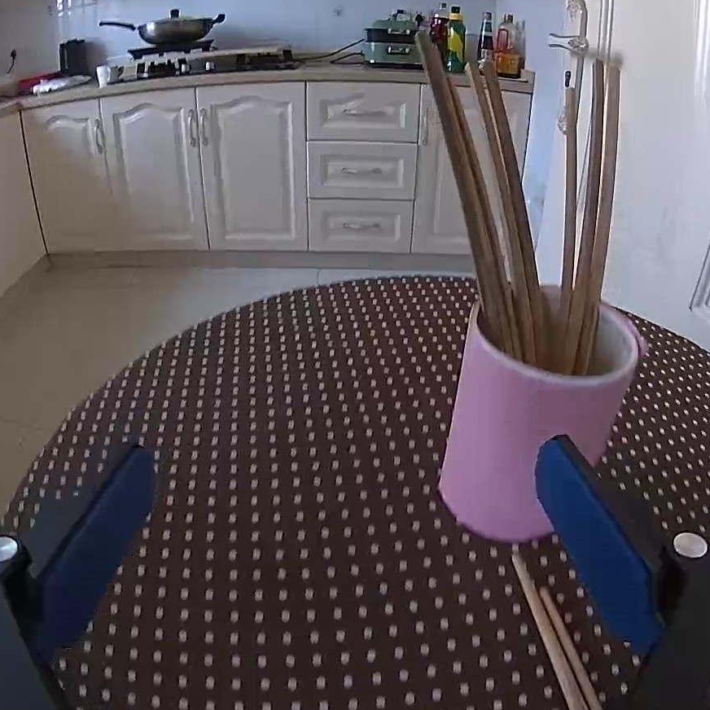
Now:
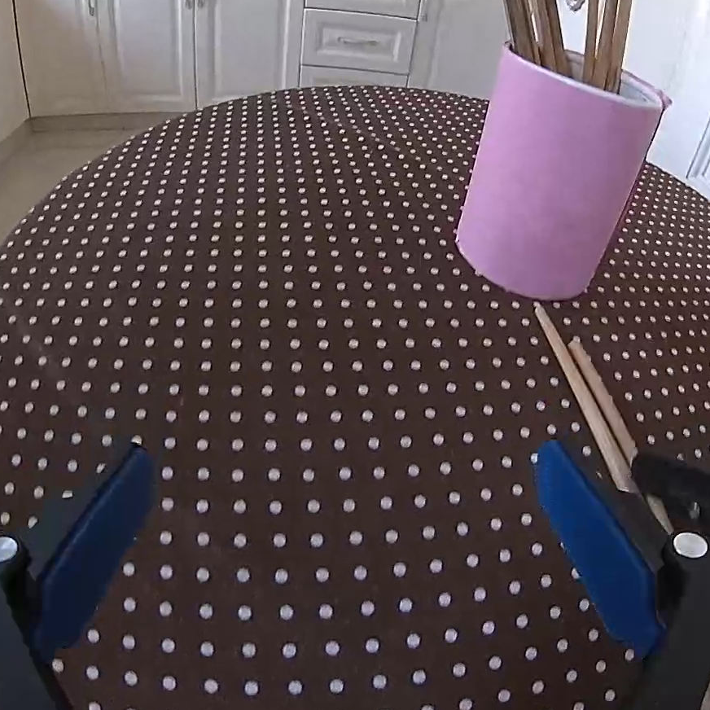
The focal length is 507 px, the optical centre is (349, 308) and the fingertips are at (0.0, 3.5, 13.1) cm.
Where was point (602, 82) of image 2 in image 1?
[578, 327]
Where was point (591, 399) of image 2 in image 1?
[557, 646]
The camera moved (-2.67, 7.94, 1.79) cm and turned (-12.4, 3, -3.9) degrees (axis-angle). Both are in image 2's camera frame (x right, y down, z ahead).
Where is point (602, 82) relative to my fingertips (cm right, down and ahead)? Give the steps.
Same point in image 1: (578, 327)
Lens distortion: too large to triangulate
Estimated depth ≈ 22.0 cm
Right of the camera ≈ 13.1 cm
Down from the camera ≈ -11.7 cm
Offset = (right, down, depth) − fingertips = (13.1, -11.7, 22.0) − (0.0, 3.5, 13.1) = (13.1, -15.2, 8.9) cm
Between the fingers? no
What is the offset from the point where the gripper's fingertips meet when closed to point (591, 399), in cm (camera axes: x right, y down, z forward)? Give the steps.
Same point in image 1: (557, 646)
Lens distortion: too large to triangulate
Estimated depth ≈ 19.6 cm
Right of the camera ≈ 10.3 cm
Down from the camera ≈ 3.9 cm
Offset = (right, down, depth) − fingertips = (10.3, 3.9, 19.6) − (0.0, 3.5, 13.1) = (10.3, 0.4, 6.5) cm
Between the fingers? no
